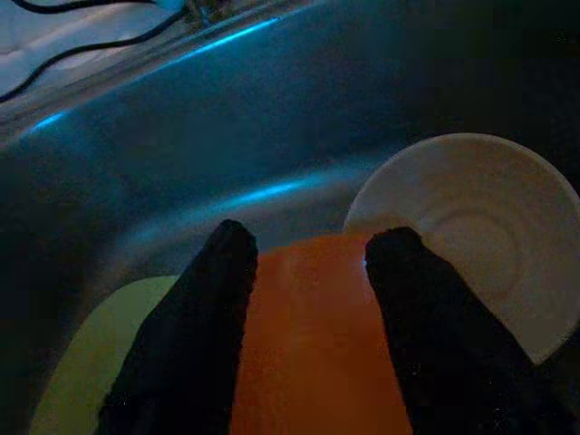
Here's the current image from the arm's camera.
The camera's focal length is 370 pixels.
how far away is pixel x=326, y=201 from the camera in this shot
Approximately 13.6 in.
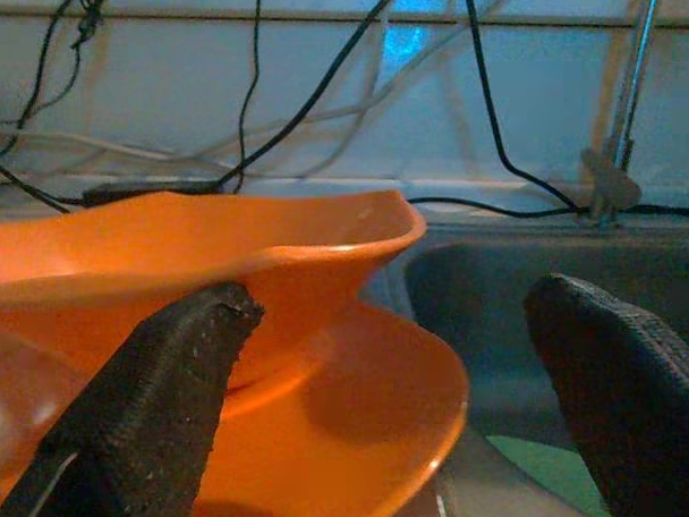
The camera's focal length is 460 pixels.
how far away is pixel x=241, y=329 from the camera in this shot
Approximately 3.9 in.
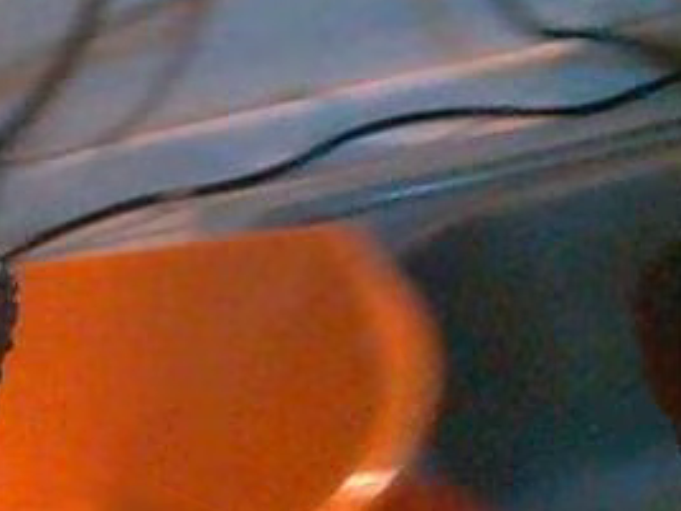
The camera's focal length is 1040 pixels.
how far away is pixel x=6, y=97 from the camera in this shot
Approximately 19.6 in.
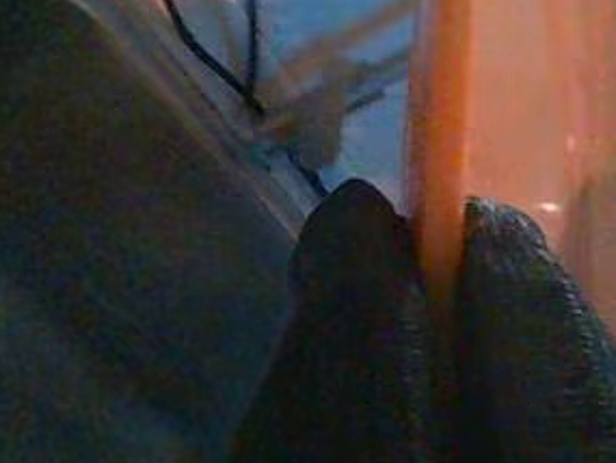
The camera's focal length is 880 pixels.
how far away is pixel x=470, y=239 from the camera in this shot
Approximately 3.2 in.
